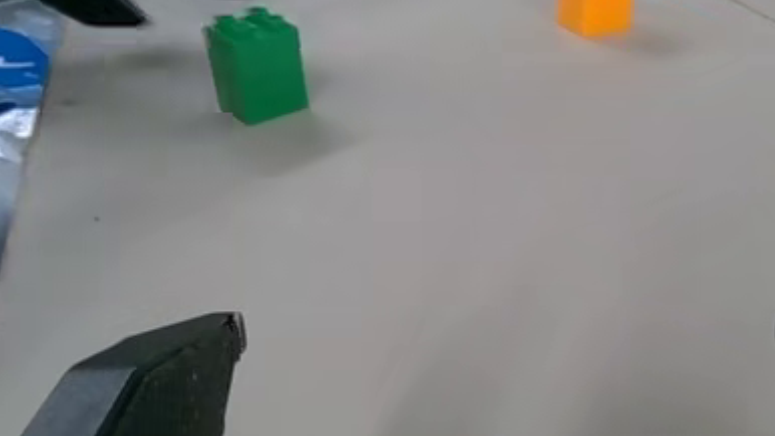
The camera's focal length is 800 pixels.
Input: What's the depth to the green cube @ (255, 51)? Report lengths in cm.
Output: about 34.1 cm
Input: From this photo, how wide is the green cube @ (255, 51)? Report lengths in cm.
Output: about 4.0 cm
